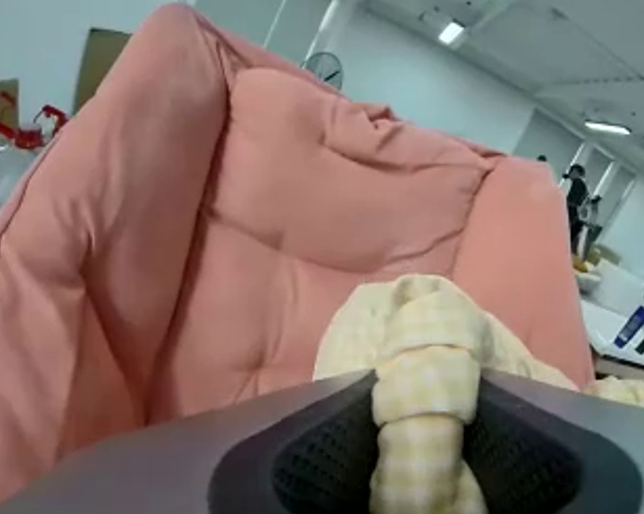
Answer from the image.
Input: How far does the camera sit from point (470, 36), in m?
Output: 3.750
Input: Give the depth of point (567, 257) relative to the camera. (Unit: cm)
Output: 35.6
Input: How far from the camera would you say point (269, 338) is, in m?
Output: 0.399
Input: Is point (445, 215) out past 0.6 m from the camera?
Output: no
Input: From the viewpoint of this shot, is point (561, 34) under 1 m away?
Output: no
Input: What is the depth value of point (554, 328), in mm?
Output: 329
